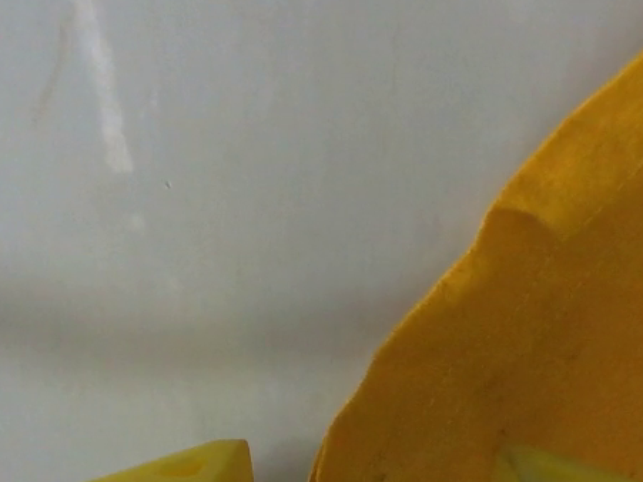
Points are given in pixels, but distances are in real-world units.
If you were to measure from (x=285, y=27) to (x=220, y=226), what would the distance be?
3.1 centimetres

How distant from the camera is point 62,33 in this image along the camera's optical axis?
3.09 inches

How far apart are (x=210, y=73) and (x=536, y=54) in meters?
0.045

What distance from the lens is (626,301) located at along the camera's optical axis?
3.53 inches

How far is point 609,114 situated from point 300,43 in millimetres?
45

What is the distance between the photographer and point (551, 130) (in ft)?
0.265

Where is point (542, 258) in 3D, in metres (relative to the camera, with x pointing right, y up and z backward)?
(0.035, -0.003, -0.086)

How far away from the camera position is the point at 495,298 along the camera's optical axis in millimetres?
89

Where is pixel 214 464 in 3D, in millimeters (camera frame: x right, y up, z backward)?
(-15, -32, -81)

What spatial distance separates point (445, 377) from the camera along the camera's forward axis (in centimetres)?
9.5

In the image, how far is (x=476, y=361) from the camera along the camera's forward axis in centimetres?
9.4

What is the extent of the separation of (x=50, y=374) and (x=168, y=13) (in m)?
0.064

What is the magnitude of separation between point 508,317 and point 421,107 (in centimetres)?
3.7

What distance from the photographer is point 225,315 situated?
0.095m

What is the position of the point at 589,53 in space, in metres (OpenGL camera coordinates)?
(0.038, 0.026, -0.077)

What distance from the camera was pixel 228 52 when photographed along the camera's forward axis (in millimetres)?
79

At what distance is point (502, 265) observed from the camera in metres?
0.086

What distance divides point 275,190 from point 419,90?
0.084 feet
